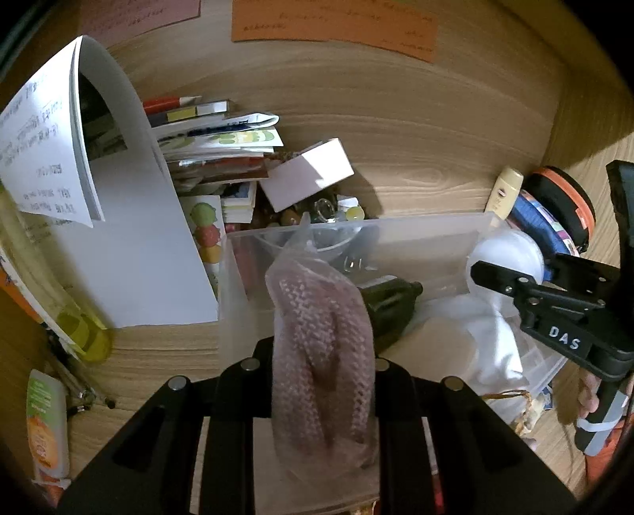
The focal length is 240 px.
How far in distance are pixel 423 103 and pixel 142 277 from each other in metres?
0.33

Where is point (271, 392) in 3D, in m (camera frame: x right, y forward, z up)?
(-0.015, 0.071, -0.045)

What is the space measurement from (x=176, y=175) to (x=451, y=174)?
335 millimetres

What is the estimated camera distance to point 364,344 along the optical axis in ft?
0.25

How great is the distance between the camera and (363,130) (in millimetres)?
237

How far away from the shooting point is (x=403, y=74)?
0.636ft

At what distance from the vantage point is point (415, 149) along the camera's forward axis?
10.34 inches

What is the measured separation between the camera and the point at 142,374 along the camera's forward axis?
0.489ft

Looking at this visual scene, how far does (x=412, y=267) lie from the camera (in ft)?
0.77

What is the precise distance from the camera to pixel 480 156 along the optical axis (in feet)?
0.92

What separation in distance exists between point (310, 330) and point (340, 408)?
28 mm

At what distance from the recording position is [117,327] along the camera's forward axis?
6.88 inches

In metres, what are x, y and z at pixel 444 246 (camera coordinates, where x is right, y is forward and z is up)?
(0.129, 0.221, 0.010)

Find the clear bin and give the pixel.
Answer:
(396, 234)

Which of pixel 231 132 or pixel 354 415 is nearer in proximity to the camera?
pixel 354 415

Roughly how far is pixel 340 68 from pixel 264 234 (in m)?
0.18

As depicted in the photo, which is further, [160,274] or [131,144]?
[160,274]

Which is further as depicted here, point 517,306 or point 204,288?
point 204,288
